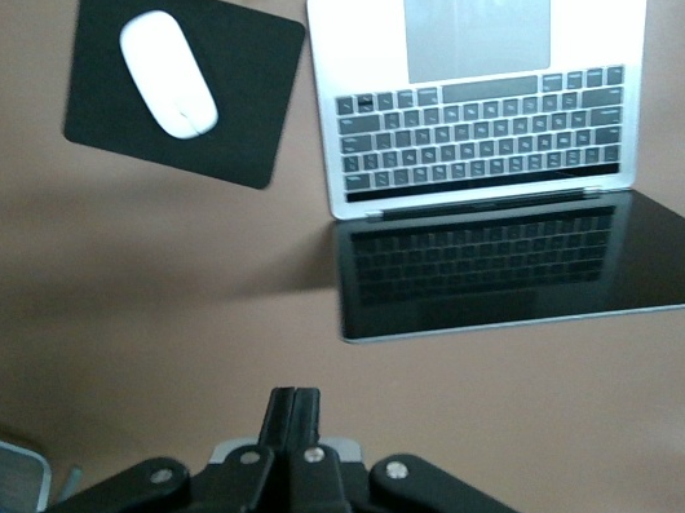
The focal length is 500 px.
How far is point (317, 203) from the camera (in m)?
0.51
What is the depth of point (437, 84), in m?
0.47
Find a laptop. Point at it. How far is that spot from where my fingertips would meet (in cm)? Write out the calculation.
Where the fingertips would meet: pixel (295, 417), depth ≈ 16.4 cm
Laptop: pixel (482, 87), depth ≈ 46.7 cm
Ahead = object depth - fingertip depth = 46.7 - 16.4 = 30.3 cm
Right of the fingertips ≈ 15.6 cm
Down from the fingertips ≈ -19.4 cm
Straight-line distance = √(ahead² + right² + down²) = √(30.3² + 15.6² + (-19.4)²) = 39.2 cm
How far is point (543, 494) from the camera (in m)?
0.61
